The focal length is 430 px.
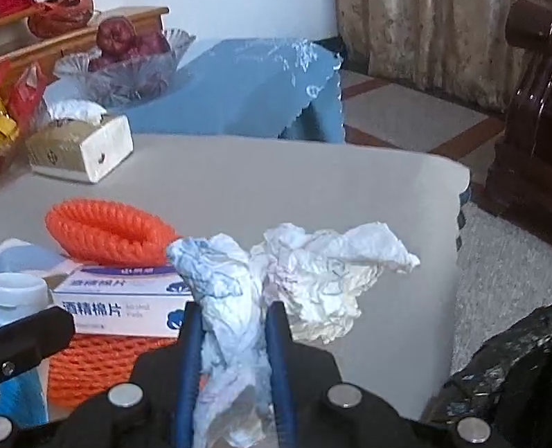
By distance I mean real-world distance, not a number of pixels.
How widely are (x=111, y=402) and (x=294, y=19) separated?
2496 mm

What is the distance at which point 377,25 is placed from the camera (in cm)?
207.5

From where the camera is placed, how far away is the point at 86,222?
0.290 m

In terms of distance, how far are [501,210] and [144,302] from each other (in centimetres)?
116.6

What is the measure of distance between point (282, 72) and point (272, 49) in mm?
125

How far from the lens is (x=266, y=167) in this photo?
454 mm

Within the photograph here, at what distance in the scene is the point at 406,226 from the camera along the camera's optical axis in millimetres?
357

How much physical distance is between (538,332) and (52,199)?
480mm

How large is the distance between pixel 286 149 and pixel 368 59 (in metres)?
2.054

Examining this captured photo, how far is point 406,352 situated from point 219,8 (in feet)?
6.837

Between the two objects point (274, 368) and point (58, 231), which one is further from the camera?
point (58, 231)

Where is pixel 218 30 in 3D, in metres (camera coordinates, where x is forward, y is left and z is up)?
(1.994, 0.278, 0.984)

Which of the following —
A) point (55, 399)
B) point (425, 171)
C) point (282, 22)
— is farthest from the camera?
point (282, 22)

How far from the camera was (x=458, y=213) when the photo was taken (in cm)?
39.4

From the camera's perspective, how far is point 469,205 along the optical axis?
3.958 feet

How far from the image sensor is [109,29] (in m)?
0.626

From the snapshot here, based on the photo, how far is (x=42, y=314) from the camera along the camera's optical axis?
13.6 centimetres

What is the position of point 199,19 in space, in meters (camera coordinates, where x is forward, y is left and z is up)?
(1.900, 0.360, 1.008)

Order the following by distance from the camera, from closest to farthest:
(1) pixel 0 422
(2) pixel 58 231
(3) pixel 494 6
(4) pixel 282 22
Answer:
(1) pixel 0 422 < (2) pixel 58 231 < (3) pixel 494 6 < (4) pixel 282 22

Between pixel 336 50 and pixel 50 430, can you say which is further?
pixel 336 50

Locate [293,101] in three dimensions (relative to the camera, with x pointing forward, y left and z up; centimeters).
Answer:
(85.6, -3.8, 25.3)

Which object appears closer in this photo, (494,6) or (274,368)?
(274,368)

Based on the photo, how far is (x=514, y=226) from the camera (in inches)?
43.56
